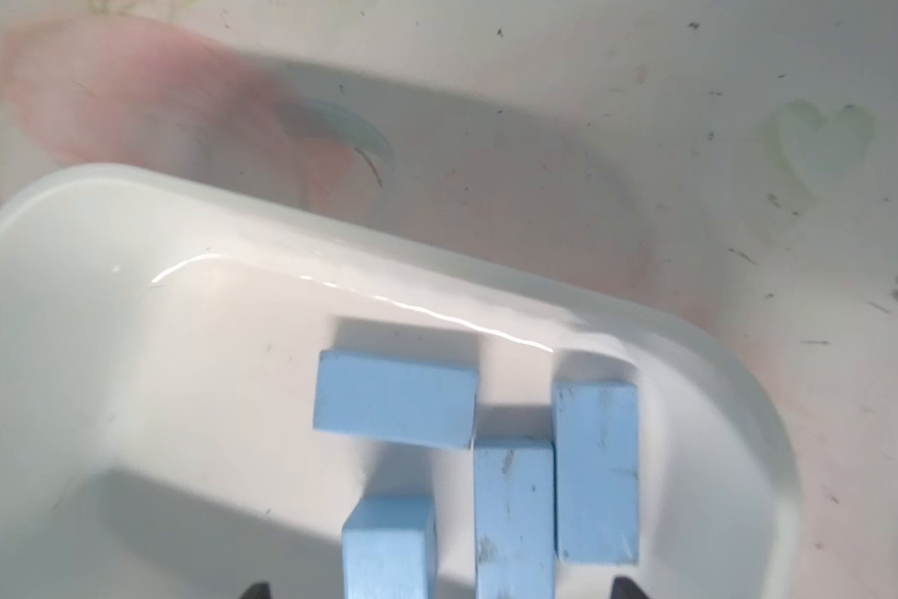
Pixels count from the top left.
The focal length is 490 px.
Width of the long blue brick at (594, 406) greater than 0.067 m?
No.
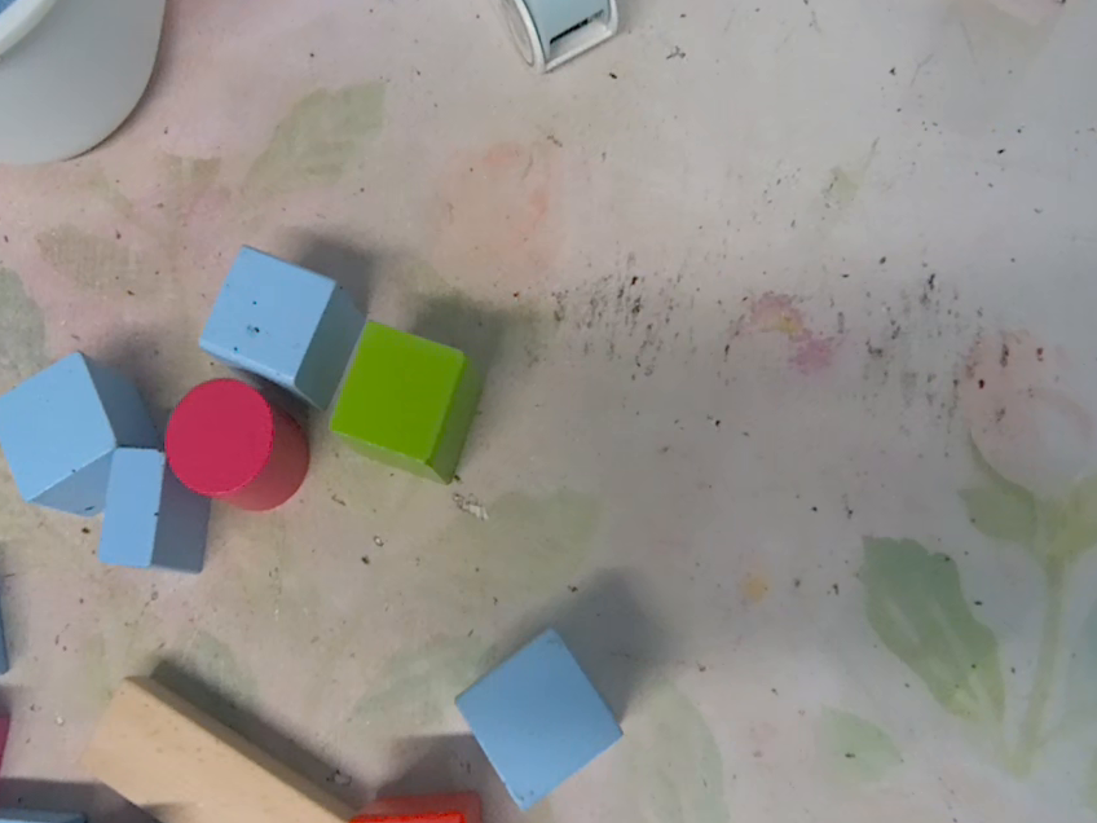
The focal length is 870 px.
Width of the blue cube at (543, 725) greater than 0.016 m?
Yes.
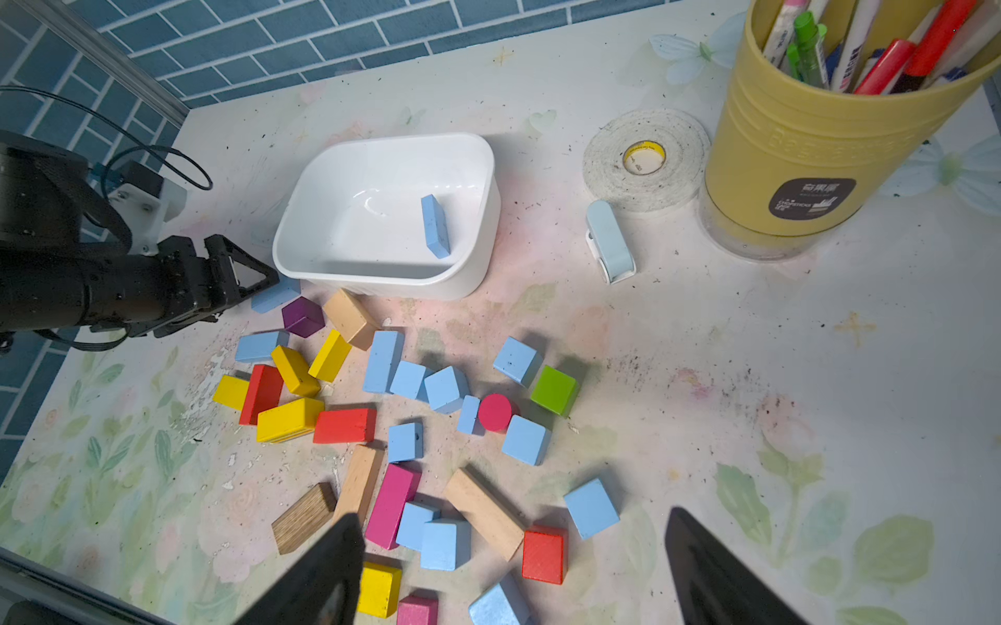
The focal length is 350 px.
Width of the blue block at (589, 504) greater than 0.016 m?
Yes.
